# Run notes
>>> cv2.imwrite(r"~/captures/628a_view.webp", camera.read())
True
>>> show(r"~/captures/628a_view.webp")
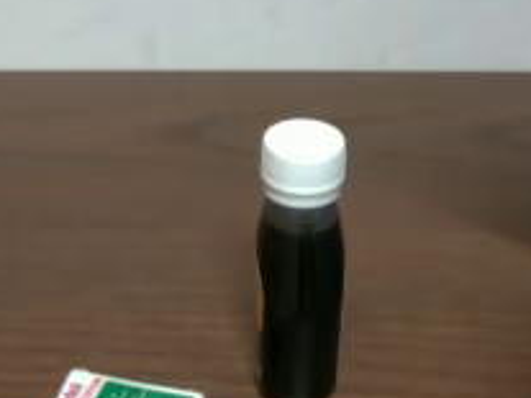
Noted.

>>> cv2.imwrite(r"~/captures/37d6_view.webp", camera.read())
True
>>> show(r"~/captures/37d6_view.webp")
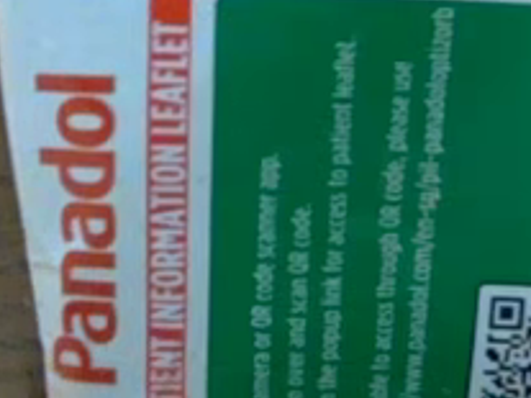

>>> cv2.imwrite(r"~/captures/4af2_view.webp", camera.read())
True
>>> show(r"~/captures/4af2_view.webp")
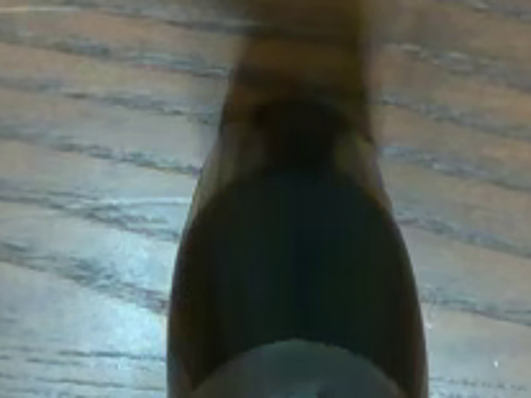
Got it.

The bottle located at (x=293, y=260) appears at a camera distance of 0.11 meters.
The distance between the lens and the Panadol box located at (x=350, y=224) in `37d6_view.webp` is 0.06 meters.
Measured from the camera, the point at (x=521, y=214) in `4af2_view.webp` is 0.17 meters away.
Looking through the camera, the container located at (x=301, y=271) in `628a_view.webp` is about 0.30 meters away.
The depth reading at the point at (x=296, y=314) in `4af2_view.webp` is 0.10 meters.
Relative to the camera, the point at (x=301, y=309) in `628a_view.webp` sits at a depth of 0.31 meters.
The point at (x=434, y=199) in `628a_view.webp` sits 0.47 meters from the camera.
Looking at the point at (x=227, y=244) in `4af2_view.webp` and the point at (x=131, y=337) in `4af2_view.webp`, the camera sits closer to the point at (x=227, y=244) in `4af2_view.webp`.
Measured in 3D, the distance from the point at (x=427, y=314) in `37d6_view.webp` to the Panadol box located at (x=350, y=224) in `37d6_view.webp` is 0.01 meters.
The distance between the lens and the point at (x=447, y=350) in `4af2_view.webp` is 0.18 meters.
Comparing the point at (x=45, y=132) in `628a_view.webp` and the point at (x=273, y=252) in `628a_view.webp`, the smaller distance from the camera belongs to the point at (x=273, y=252) in `628a_view.webp`.
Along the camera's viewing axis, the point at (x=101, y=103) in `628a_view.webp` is 0.57 meters out.
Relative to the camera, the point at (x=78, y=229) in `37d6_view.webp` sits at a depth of 0.06 meters.
